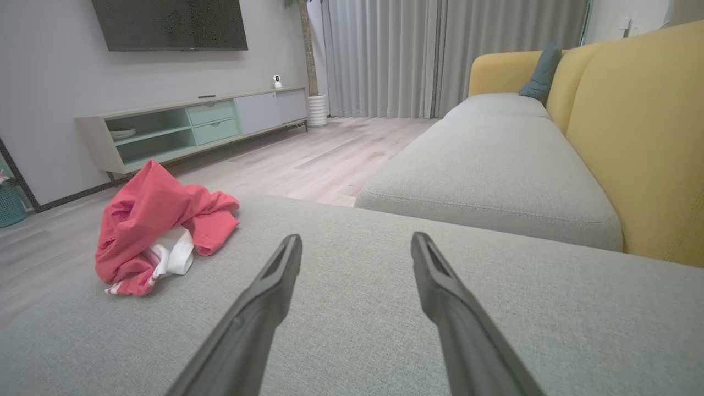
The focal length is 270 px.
please estimate depth for point [498, 150]
30.7 in
How far off is point [457, 230] from whoever took this picture?
16.4 in
How far does point [108, 28] lie from the point of view of this shot?
65.9 in
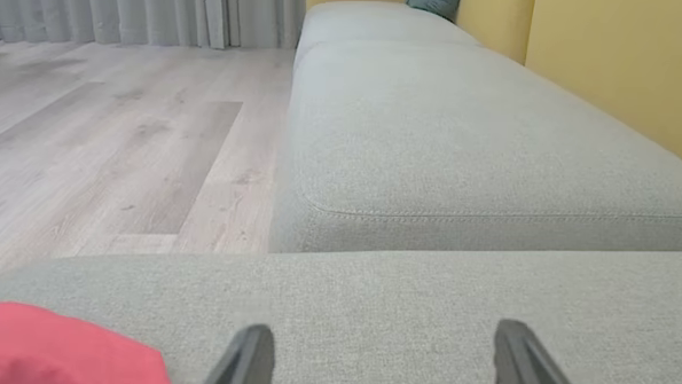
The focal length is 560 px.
please estimate depth for point [421, 16]
86.7 in
How far off is point [593, 73] from whoever took this picture?
46.2 in
How far does point [191, 232] lie from the point of view of this shot?
51.4 in
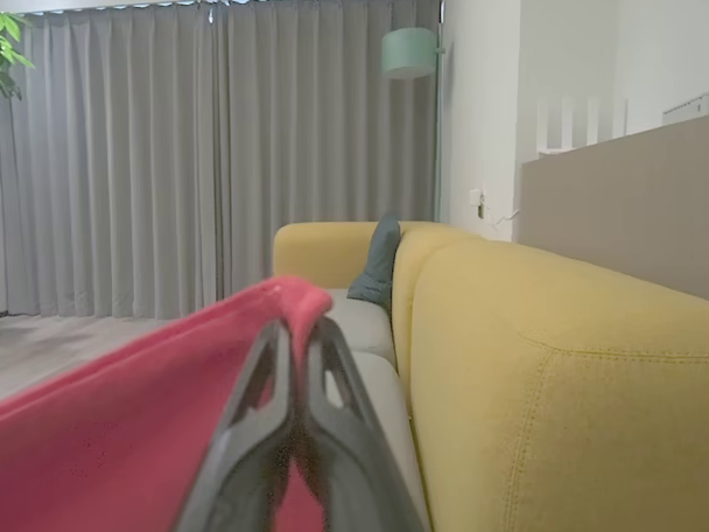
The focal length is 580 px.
please estimate depth for point [412, 271]
68.7 in
How far off is point [517, 119] from whoever took this picture?
71.0 in
How far does point [502, 156] lie from the point of view of this shot?
78.8 in
